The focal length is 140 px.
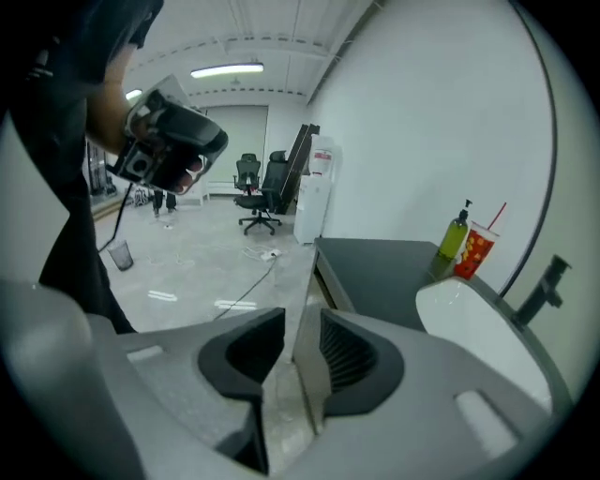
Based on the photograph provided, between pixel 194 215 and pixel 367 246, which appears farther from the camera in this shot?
pixel 194 215

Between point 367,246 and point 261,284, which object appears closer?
point 367,246

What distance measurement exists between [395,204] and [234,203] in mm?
3116

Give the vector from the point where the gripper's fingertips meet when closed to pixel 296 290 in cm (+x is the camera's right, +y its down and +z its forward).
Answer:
(-2.4, 37.8, 101.4)

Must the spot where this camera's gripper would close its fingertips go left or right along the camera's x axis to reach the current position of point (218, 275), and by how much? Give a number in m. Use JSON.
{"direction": "left", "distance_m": 0.706}

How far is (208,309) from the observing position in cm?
80.7

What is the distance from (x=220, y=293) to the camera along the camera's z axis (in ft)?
3.121

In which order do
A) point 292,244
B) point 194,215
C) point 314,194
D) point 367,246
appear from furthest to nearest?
1. point 194,215
2. point 292,244
3. point 314,194
4. point 367,246

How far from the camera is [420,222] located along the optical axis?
536 millimetres

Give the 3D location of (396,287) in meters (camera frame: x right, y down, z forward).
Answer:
(0.163, 0.085, 0.207)

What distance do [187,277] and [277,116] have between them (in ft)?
12.558

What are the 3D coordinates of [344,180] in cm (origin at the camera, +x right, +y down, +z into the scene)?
(42.5, -55.4, 127.1)

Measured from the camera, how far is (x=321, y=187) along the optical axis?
4.923ft

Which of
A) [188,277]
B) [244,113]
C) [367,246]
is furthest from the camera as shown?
[244,113]

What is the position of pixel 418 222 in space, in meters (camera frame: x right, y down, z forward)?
(0.553, -0.071, 0.545)

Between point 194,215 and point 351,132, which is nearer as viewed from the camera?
point 351,132

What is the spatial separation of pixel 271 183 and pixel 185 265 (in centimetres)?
146.3

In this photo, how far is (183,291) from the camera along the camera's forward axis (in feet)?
2.869

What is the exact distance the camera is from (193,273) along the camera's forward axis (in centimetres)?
106.1

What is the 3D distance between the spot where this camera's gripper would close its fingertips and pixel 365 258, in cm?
21.9

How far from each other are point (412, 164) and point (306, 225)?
49.69 inches

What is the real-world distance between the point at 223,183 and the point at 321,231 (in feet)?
10.819

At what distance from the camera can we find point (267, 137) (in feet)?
9.989

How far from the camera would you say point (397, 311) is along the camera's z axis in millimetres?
164

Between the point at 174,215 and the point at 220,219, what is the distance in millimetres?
1026

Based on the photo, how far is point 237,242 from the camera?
5.328 ft

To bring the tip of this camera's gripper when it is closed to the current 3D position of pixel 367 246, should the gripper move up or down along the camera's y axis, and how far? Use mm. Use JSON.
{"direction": "up", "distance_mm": 33}
